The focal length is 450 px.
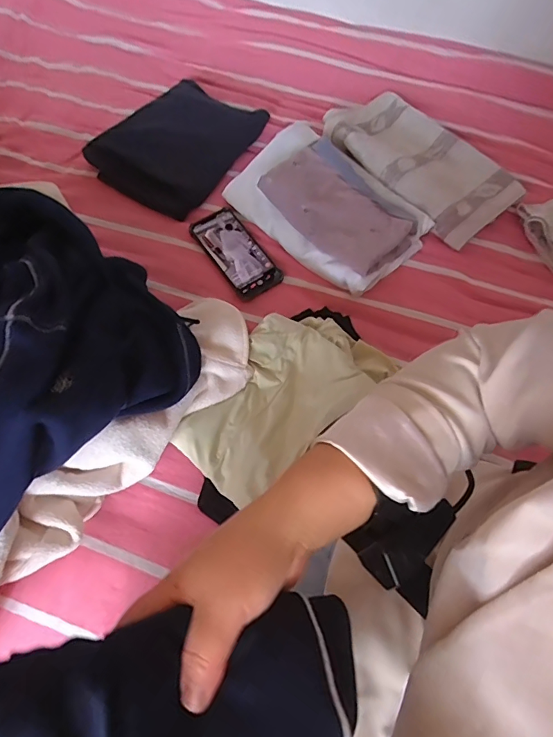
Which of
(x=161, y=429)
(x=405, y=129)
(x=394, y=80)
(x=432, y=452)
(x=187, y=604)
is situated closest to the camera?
(x=187, y=604)

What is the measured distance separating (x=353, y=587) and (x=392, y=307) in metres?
0.427

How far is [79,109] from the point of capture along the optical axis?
87.9 centimetres

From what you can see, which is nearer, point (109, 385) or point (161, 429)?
point (109, 385)

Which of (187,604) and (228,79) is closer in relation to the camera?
(187,604)

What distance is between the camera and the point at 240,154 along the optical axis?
815 mm

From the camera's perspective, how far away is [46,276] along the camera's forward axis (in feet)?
1.575

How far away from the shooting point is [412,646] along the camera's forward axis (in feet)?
1.129

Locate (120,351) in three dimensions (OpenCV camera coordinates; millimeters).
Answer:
(-165, -18, 477)

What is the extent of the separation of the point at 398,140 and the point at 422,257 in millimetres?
240

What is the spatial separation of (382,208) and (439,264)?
0.128m

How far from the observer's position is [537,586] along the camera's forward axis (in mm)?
204

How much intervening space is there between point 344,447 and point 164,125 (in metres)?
0.740

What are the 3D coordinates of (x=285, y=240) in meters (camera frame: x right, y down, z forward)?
(0.015, -0.203, 0.713)

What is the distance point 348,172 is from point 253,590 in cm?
66.9

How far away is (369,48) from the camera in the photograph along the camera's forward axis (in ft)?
3.019

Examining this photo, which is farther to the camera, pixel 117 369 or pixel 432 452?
pixel 117 369

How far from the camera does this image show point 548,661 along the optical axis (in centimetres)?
19.5

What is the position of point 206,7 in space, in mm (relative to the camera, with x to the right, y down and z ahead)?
(-157, -806, 1005)

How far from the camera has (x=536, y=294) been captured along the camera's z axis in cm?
68.3

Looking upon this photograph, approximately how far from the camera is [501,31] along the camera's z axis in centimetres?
97.7

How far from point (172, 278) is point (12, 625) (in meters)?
0.489

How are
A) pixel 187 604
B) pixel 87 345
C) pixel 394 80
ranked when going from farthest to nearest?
pixel 394 80 > pixel 87 345 > pixel 187 604
